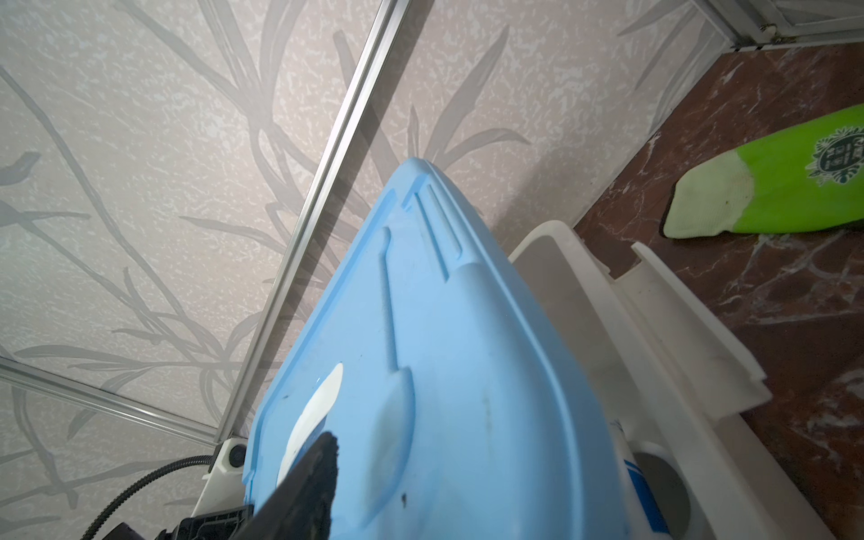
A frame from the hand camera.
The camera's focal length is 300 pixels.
Query: Depth to the white bin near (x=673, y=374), please. Report lengths in inches.
Result: 4.8 in.
Query: Please report the left/right offset of the white bin from the gripper. Report lengths in inches.
Result: Right 4.1 in.
